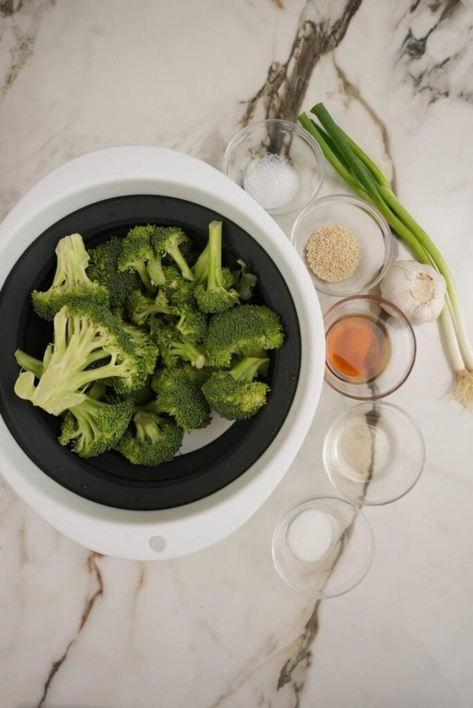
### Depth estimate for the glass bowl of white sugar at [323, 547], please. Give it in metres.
approx. 0.715 m

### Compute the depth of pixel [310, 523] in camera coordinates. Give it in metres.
approx. 0.710 m

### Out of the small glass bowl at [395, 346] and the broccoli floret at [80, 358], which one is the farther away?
the small glass bowl

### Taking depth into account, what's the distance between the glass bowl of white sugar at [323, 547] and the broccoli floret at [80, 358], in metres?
approx. 0.262 m

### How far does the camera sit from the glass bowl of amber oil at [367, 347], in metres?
approx. 0.707 m

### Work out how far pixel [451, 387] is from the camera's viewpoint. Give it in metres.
approx. 0.702 m

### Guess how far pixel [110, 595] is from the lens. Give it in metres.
approx. 0.709 m

